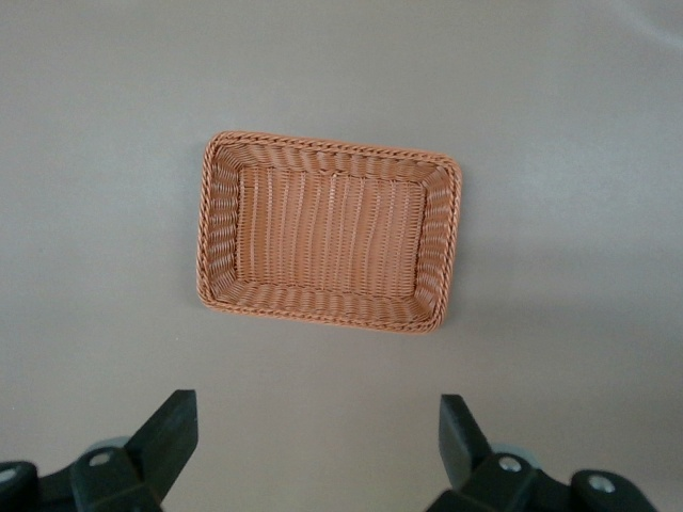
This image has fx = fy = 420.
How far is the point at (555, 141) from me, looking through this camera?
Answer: 0.592 meters.
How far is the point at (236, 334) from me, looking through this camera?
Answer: 0.631 meters.
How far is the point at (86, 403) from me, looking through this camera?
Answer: 0.647 meters.
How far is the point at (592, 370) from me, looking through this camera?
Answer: 0.627 meters.
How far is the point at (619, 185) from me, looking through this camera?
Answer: 0.597 meters.
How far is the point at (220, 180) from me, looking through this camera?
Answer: 0.571 meters.
